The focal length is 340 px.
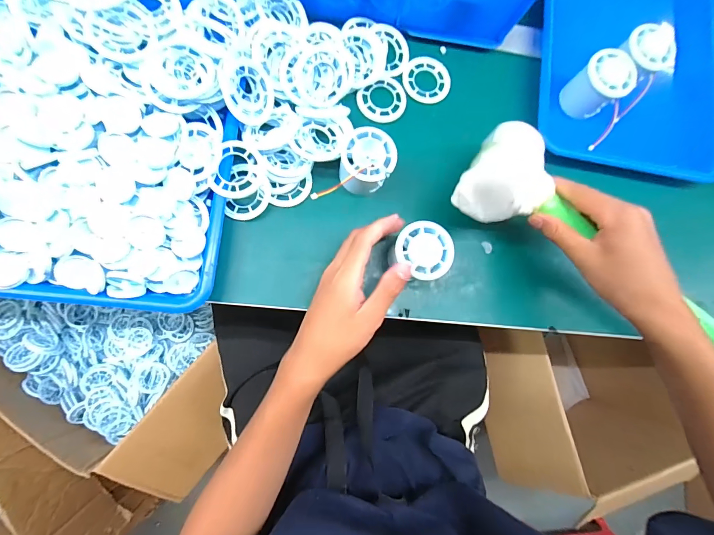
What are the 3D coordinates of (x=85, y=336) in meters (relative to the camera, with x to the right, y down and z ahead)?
(-0.572, 0.146, 0.724)

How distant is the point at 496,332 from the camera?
789 mm

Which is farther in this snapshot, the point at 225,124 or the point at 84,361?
the point at 84,361

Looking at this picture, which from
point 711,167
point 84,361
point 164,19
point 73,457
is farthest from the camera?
point 84,361

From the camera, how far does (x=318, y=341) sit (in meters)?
0.302

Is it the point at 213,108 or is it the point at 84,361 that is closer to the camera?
the point at 213,108

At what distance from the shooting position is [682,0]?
48.0 centimetres

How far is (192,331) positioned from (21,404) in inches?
12.86

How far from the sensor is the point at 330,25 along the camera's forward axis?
391 mm

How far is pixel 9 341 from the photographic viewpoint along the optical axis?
681 mm

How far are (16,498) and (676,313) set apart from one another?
37.98 inches

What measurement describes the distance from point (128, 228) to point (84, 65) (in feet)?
0.520

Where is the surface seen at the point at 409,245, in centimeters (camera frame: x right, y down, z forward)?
(5.2, -2.1, 33.6)

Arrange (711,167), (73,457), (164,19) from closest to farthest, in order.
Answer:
1. (164,19)
2. (711,167)
3. (73,457)

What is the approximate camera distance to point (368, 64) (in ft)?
1.280

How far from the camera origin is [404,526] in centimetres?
33.3

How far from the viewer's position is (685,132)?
17.81 inches

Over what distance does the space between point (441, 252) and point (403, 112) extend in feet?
0.603

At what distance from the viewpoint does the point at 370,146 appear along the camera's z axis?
13.69 inches

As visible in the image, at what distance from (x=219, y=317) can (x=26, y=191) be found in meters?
0.331

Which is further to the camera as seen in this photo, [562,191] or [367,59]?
[367,59]

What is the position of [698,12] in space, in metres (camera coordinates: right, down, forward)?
(0.466, -0.348, 0.469)

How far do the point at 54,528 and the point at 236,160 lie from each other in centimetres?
74.5
